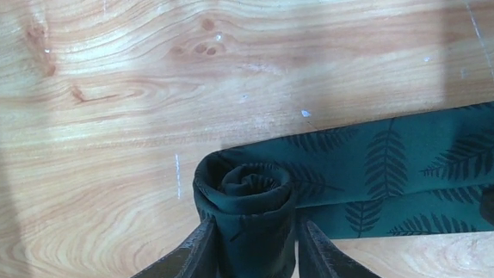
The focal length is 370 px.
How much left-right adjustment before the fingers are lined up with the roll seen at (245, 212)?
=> 5 millimeters left
